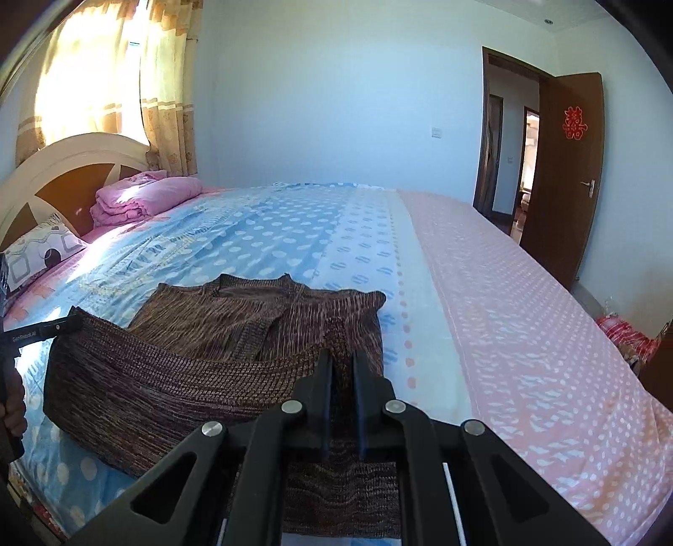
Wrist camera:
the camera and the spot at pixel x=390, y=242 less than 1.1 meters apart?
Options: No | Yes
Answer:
Yes
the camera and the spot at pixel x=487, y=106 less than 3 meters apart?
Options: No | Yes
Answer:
Yes
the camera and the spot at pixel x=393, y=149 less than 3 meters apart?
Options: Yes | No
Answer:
Yes
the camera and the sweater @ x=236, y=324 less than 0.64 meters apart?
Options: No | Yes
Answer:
Yes
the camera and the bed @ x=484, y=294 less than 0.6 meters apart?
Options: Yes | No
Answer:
Yes
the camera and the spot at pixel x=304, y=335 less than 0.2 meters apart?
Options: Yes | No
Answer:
No
